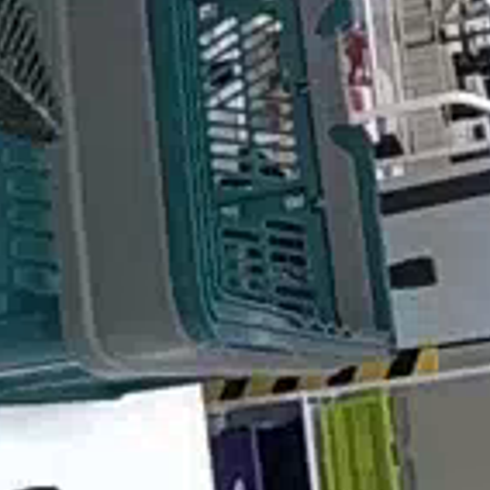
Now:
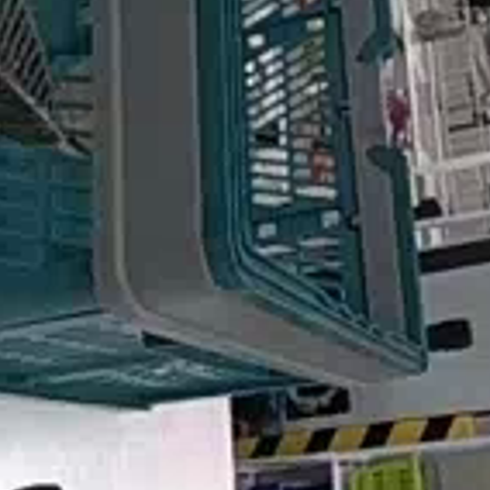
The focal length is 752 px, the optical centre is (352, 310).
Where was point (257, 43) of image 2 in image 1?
[209, 12]
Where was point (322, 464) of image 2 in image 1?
[291, 402]
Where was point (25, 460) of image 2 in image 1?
[0, 467]
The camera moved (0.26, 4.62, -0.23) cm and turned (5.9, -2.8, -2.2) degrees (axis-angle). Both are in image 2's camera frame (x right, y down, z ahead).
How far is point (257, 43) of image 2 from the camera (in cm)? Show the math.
In image 1: (209, 12)
Lens distortion: small
With the camera's turn undone = (209, 12) rotated by (-5.9, 2.8, 2.2) degrees = (261, 96)
Parallax in y = 96 - 43 = 53 px
Pixels from centre = 96 - 310 = -214 px
Depth = (focal length * move down - pixels from centre * move ahead) / parallax = (752 * 4.62 - (-214) * (-0.23)) / 53 = (3474.24 - 49.22) / 53 = 3425.02 / 53 = 64.6 cm
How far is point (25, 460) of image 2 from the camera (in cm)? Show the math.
In image 1: (0, 467)
Lens distortion: small
With the camera's turn undone = (0, 467) rotated by (-5.9, 2.8, 2.2) degrees = (28, 532)
Parallax in y = 532 - 460 = 72 px
Pixels from centre = 532 - 310 = 222 px
Depth = (focal length * move down - pixels from centre * move ahead) / parallax = (752 * 4.62 - 222 * (-0.23)) / 72 = (3474.24 - (-51.06)) / 72 = 3525.3 / 72 = 49.0 cm
